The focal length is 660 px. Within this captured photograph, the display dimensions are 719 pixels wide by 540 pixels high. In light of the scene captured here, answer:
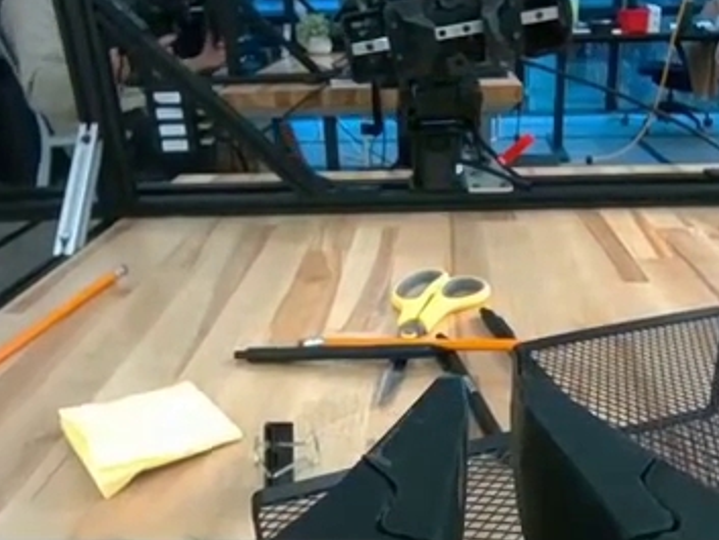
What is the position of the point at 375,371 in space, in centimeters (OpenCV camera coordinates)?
(1.2, 6.6, 43.2)

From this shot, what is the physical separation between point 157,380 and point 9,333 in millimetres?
158

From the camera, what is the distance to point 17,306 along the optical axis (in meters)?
0.575

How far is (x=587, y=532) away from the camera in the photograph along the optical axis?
0.220 feet

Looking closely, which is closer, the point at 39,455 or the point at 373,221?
the point at 39,455

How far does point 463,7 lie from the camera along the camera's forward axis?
546mm

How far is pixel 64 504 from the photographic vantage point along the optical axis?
34.1cm

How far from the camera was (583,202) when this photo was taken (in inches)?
27.87

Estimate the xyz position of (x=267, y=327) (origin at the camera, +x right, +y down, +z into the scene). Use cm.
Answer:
(-6.6, 4.3, 50.4)

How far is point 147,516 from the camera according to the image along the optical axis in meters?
0.328

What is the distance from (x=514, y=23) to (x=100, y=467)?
436mm

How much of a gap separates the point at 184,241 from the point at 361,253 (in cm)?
19.1

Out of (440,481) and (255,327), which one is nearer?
(440,481)

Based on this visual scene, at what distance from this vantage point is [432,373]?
0.427 meters

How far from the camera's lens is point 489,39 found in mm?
518

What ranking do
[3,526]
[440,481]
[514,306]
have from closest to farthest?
[440,481] → [3,526] → [514,306]

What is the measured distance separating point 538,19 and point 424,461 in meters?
0.545

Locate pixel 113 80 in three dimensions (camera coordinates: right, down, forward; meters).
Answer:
(-0.245, -0.191, 0.711)

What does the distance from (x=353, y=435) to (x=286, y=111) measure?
116.6 centimetres

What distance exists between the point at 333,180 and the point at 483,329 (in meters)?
0.358

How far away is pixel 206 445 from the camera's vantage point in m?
0.374

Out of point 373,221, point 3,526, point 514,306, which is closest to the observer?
point 3,526

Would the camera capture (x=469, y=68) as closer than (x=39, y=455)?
No
